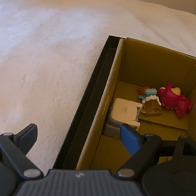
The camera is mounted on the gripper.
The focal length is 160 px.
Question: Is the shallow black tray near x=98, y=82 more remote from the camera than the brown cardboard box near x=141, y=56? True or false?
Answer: true

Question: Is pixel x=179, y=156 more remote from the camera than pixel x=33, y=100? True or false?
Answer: false

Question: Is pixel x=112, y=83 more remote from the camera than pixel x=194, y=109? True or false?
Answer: false

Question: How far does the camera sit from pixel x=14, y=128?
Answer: 0.24 meters

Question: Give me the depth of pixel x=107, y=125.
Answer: 0.21 meters

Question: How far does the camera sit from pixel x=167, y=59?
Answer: 0.23 meters

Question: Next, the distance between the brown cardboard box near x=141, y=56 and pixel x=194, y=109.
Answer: 0.13 meters

